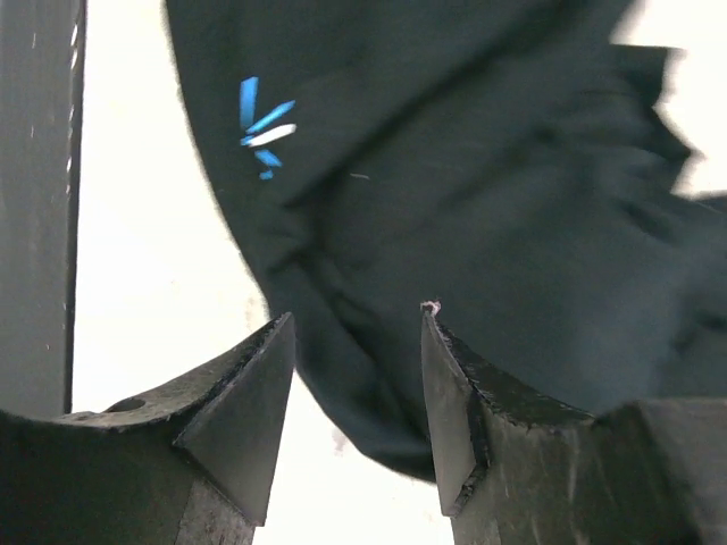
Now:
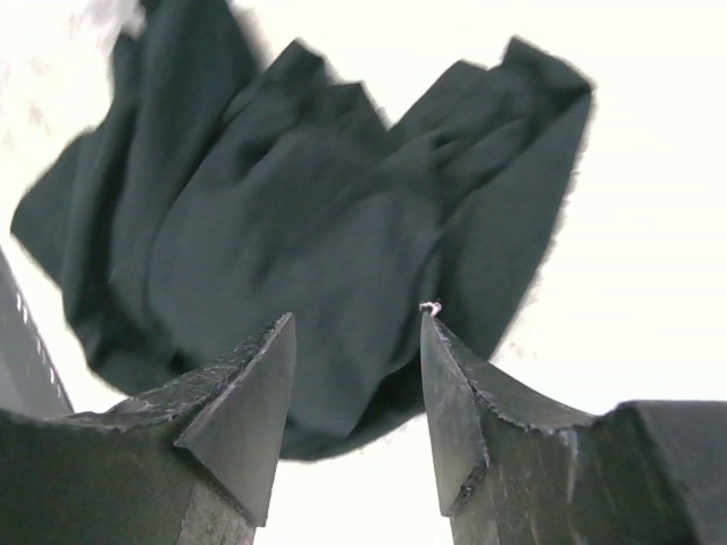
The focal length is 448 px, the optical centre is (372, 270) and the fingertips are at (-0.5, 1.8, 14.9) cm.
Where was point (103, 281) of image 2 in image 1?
[344, 173]
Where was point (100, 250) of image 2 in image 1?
[364, 150]
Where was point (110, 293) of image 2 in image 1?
[341, 189]
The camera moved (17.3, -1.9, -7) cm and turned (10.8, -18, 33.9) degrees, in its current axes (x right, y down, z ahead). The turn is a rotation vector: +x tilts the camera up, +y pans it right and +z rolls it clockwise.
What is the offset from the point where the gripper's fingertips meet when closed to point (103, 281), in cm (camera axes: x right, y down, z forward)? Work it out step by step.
In image 1: (344, 173)
Lens distortion: small
Without the rotation = (344, 173) rotated by (-10.8, 18, -33.9) degrees = (453, 245)
Shift in x = 453 - 103 = 350 px
Pixels from centre = 453 - 372 = 81 px
Depth = (focal length * move right - pixels from centre * move ahead) / shift = (448 * 17.3 - 81 * (-7)) / 350 = (7750.4 - (-567)) / 350 = 8317.4 / 350 = 23.8 cm
Right of the camera = (x - centre x) * depth / focal length = (103 - 372) * 23.8 / 448 = -14.3 cm
Down from the camera = (y - centre y) * depth / focal length = (281 - 270) * 23.8 / 448 = 0.6 cm
From the fingertips = (right, down, depth) - fingertips = (-14.3, 0.6, 23.8) - (-0.5, 1.8, 14.9) = (-13.8, -1.2, 8.9) cm
Would the fingertips close on that exact spot? no
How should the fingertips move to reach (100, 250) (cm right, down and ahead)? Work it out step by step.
In image 1: (364, 150)
Lens distortion: small
Without the rotation = (364, 150) rotated by (-10.8, 18, -33.9) degrees = (457, 215)
Shift in x = 457 - 100 = 357 px
Pixels from centre = 457 - 372 = 85 px
Depth = (focal length * move right - pixels from centre * move ahead) / shift = (448 * 17.3 - 85 * (-7)) / 357 = (7750.4 - (-595)) / 357 = 8345.4 / 357 = 23.4 cm
Right of the camera ~ -14.4 cm
Down from the camera ~ -1.0 cm
From the fingertips = (right, down, depth) - fingertips = (-14.4, -1.0, 23.4) - (-0.5, 1.8, 14.9) = (-13.9, -2.8, 8.5) cm
Would the fingertips close on that exact spot? no
